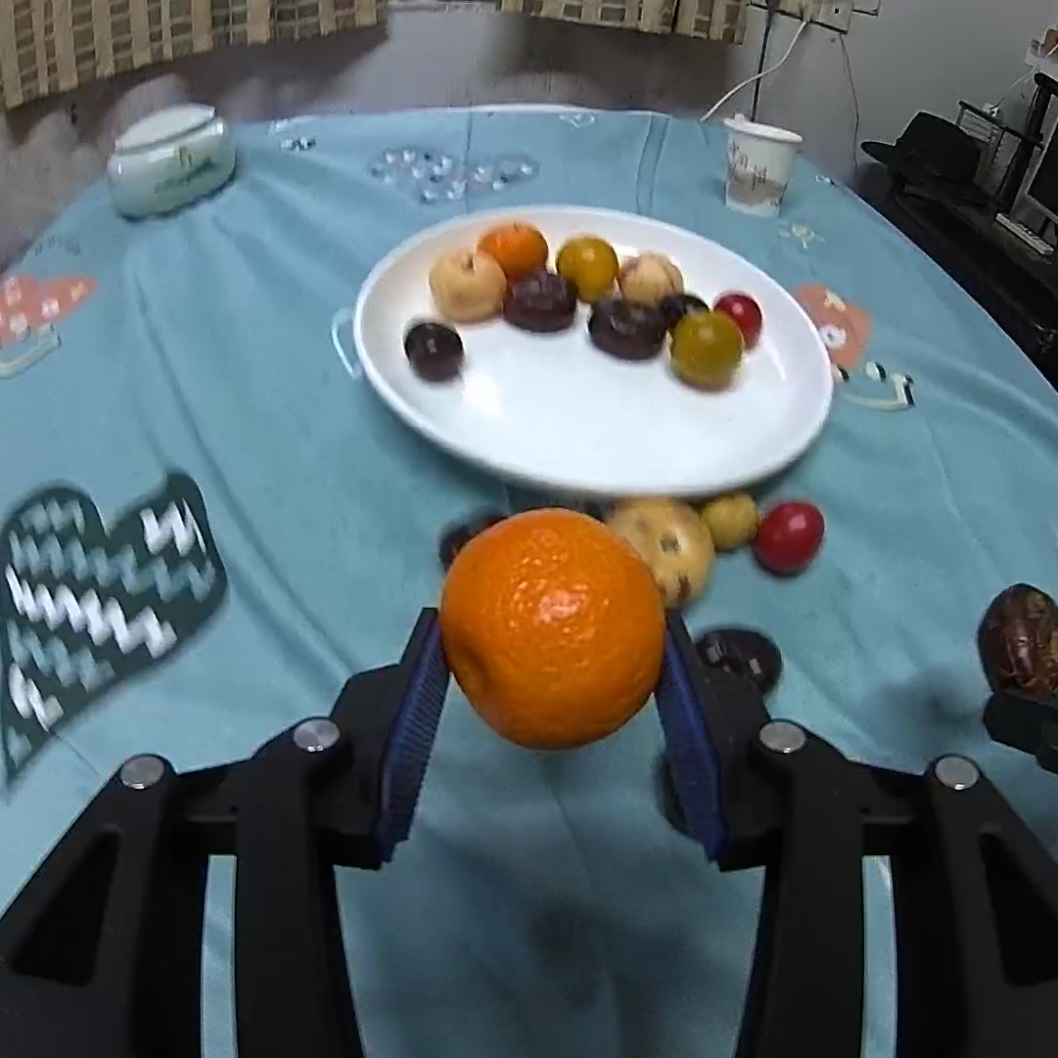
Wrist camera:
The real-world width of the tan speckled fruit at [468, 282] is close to 4.3 centimetres.
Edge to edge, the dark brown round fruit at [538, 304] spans 4.0 centimetres.
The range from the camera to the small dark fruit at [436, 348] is 28.4 centimetres.
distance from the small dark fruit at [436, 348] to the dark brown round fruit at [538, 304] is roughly 7.1 centimetres
